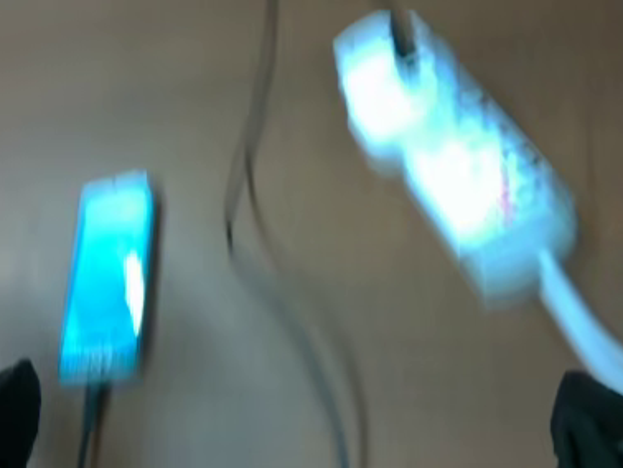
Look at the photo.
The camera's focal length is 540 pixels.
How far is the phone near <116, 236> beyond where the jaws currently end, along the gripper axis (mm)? Roughly 295 mm.
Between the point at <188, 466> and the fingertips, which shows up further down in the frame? The point at <188, 466>.
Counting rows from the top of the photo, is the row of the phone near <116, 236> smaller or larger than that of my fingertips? Smaller.
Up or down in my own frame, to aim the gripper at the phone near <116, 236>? Down.
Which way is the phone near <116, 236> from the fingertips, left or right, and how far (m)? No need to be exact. Left: 0.14 m.
